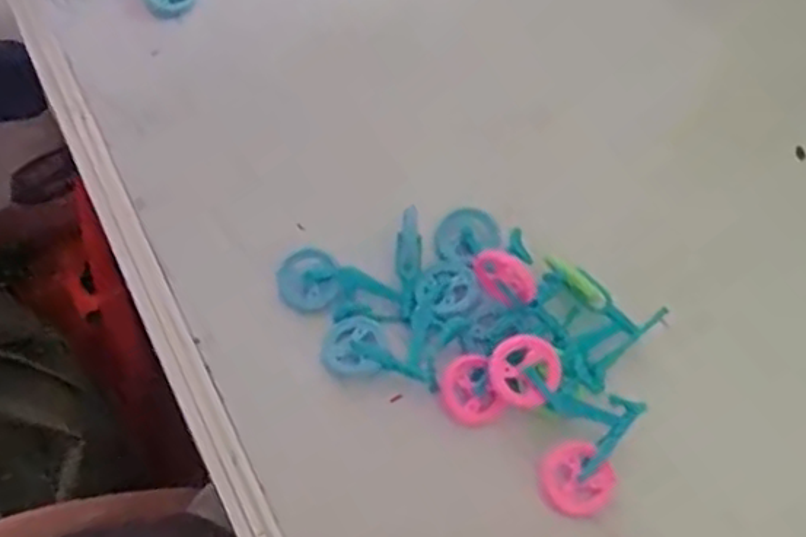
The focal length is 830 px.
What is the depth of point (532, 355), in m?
0.347
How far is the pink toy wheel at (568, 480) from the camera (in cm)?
34.3
